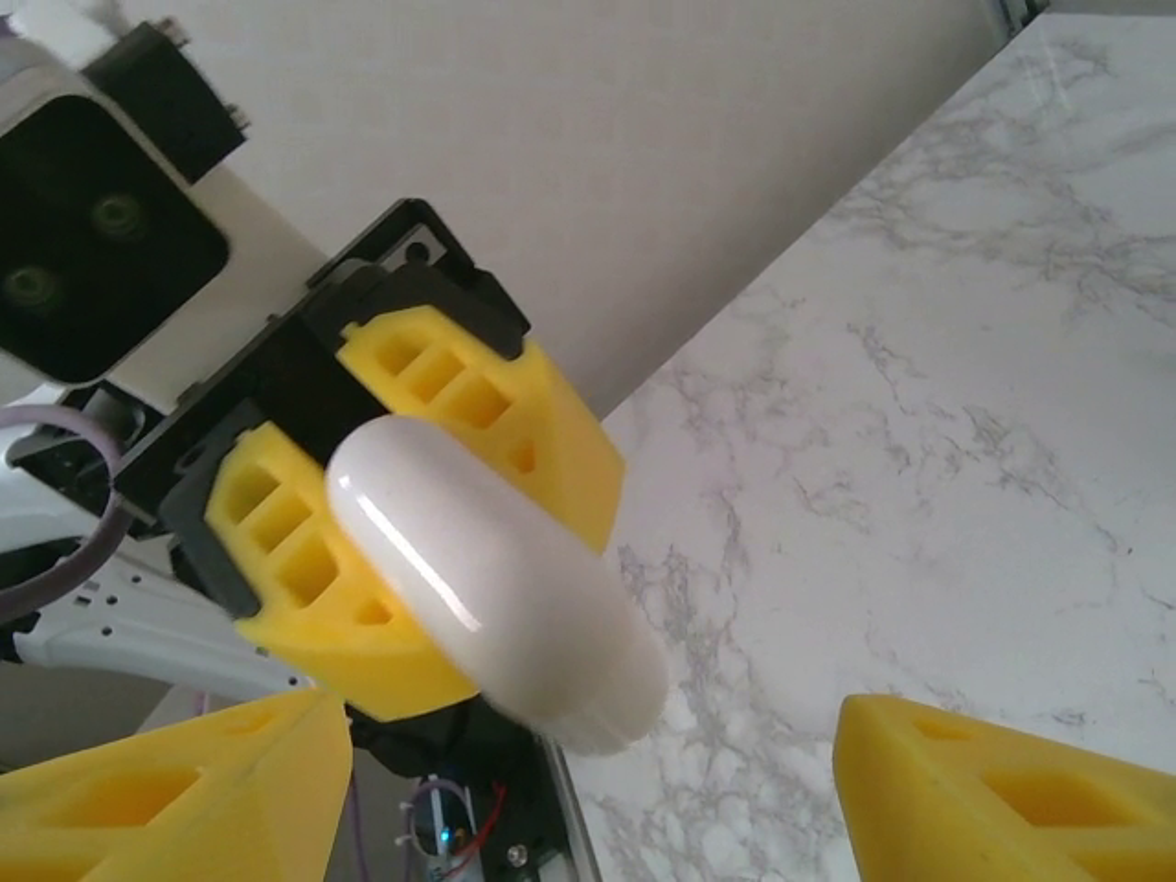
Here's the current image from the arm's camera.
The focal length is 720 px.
Give your best guess for how wide the case is.
1) 4.3 centimeters
2) 2.1 centimeters
2) 2.1 centimeters
length the case please
1) 2.9 centimeters
2) 5.7 centimeters
2) 5.7 centimeters
What's the z-distance of the case from the camera?
1) 2.9 centimeters
2) 14.5 centimeters
3) 8.4 centimeters
4) 4.9 centimeters
3) 8.4 centimeters
